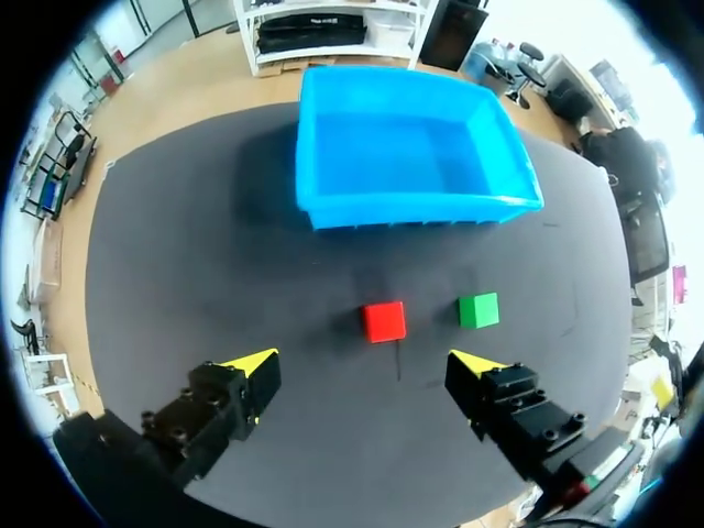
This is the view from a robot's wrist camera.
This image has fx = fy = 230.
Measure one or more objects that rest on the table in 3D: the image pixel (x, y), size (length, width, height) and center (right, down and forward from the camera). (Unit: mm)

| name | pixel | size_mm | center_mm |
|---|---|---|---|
| green cube | [482, 310] | [32, 31, 30] | [122, 45, 198] |
| blue plastic bin | [376, 145] | [229, 172, 73] | [68, -124, 203] |

